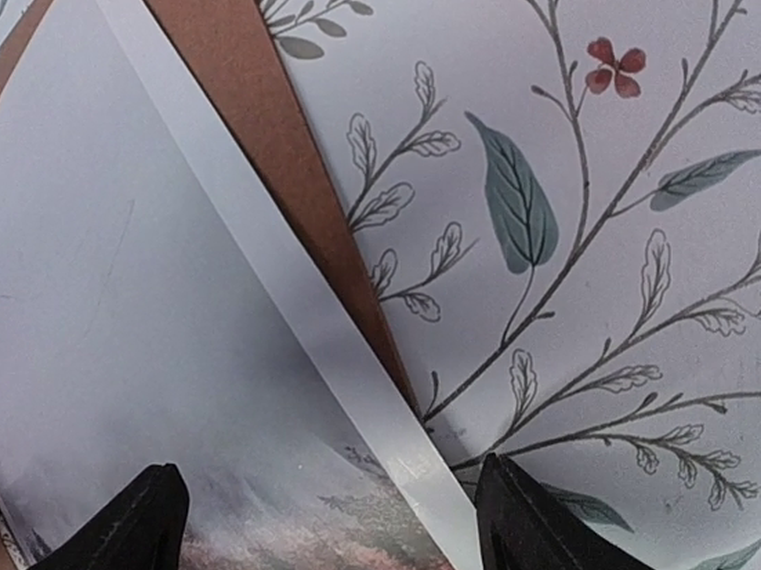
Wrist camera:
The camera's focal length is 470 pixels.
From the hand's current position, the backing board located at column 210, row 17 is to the left.
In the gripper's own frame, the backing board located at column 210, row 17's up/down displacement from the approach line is 0.096 meters up.
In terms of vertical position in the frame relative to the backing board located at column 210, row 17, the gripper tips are further down.
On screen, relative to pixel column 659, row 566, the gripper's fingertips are higher.
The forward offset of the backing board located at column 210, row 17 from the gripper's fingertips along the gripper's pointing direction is 0.079 meters.
